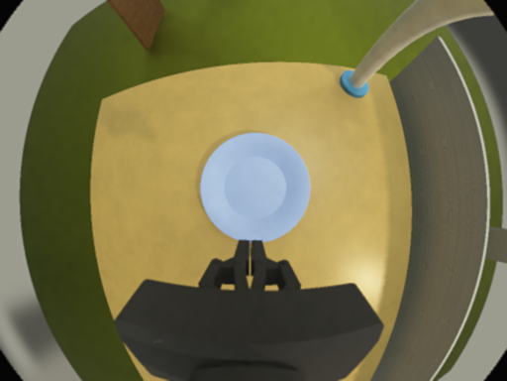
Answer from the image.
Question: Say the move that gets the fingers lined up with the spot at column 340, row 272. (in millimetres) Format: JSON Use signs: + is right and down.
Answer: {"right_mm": 226, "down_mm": 210}

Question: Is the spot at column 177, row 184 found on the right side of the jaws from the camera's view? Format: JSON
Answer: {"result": false}

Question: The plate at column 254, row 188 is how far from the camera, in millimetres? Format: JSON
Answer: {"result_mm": 422}

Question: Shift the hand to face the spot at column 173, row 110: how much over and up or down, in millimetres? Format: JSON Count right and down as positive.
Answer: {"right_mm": -213, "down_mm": -200}

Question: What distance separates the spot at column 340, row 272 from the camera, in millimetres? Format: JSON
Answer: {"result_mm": 408}

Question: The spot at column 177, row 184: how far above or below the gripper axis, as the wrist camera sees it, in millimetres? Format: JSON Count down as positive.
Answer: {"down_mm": -4}

